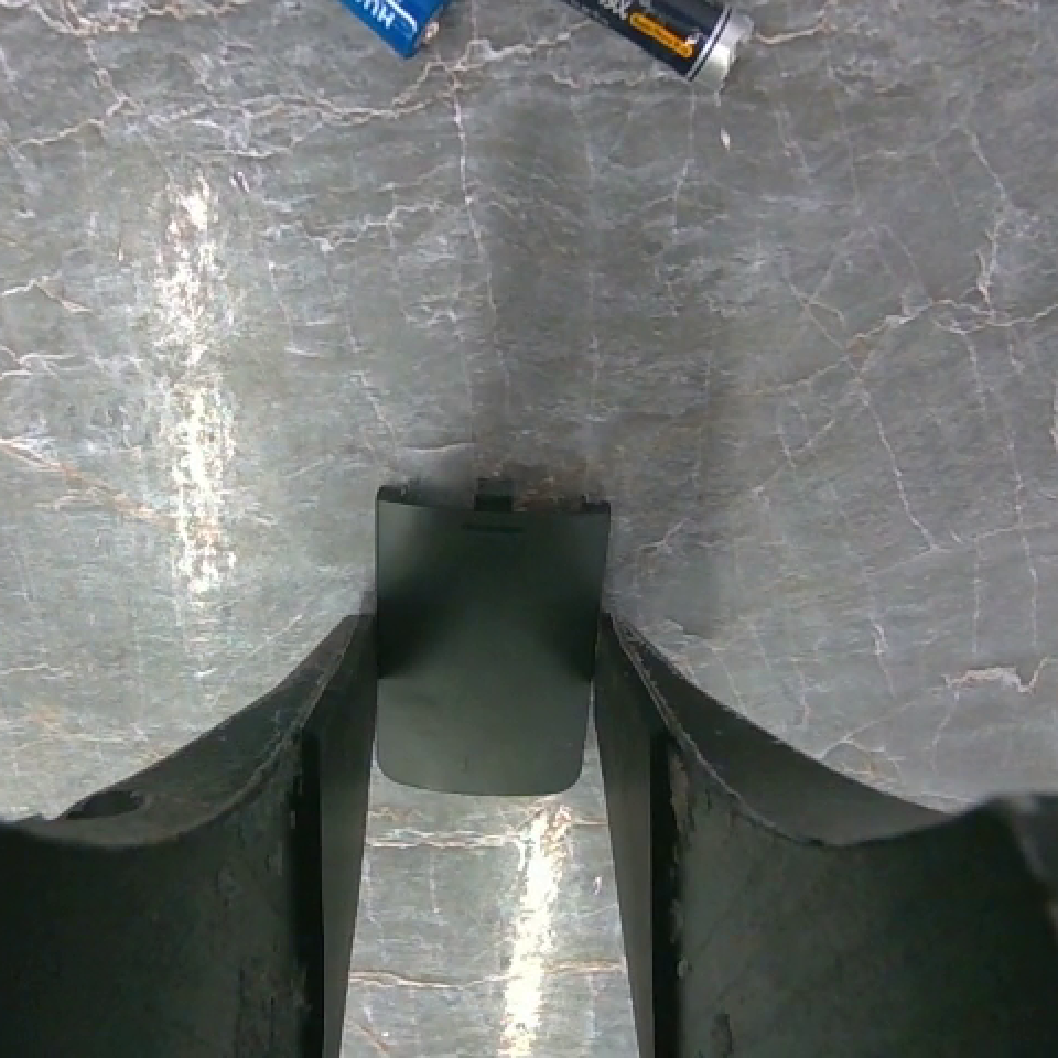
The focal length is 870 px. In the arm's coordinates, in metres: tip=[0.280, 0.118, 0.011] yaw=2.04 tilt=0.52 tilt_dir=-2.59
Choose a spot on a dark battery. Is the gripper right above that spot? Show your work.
Dark battery: pixel (693, 38)
Going straight down, the gripper lands at: (483, 635)
Error right in the image ≈ 0.028 m
Error up in the image ≈ 0.090 m
Image right, in the arm's axes = (cos(yaw), sin(yaw)) = (cos(2.04), sin(2.04)) = (-0.452, 0.892)
Image up, in the arm's axes = (-sin(yaw), cos(yaw)) = (-0.892, -0.452)
Move = error right · image right + error up · image up = 0.028 · (-0.452, 0.892) + 0.090 · (-0.892, -0.452) = (-0.093, -0.016) m
New position = tip + move = (0.280, 0.118) + (-0.093, -0.016) = (0.187, 0.102) m
Distance to move = √((-0.093)² + (-0.016)²) = 0.094 m
Lined up (within 0.02 m)? 0.094 ≥ 0.02, so no
